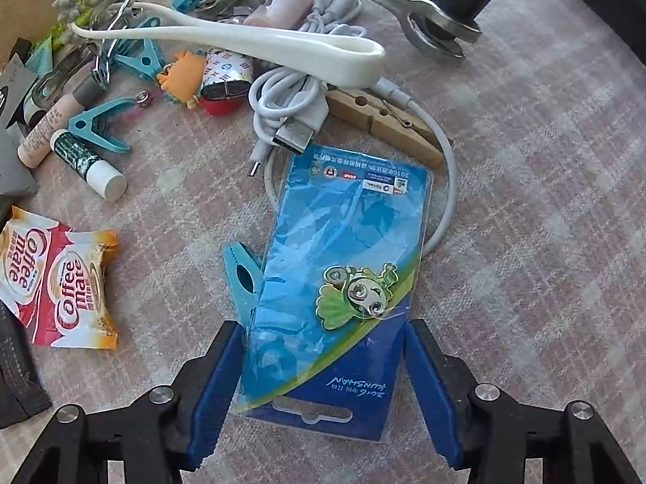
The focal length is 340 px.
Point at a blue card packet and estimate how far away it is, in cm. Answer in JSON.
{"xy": [325, 335], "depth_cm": 11.3}
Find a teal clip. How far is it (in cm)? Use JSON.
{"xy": [242, 265], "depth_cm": 13.3}
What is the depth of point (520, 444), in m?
0.05
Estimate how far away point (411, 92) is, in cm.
15.0
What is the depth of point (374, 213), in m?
0.12
